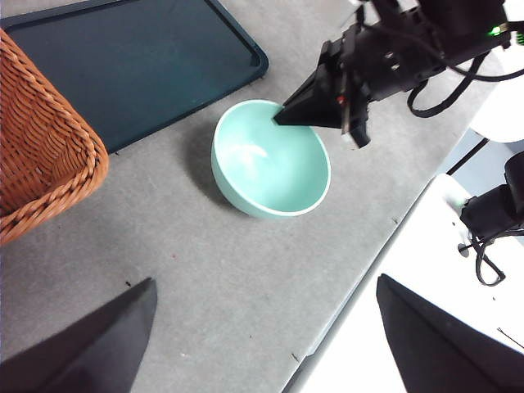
### Which side would I find the wicker basket located at 53,157 on relative to my fingers, left or right?
Left.

### Determine whether the gripper is lined up with the bowl located at 272,169 to a tolerance of 2 centimeters. Write 1 for yes and 0 for no.
0

### Forward distance along the tool axis, fingertips to the bowl located at 272,169? Use centimeters.
29.3 centimeters.

### Would a 7 centimeters advance of the TCP along its approach vector fall short of the wicker basket located at 53,157? Write 1 for yes and 0 for no.
1

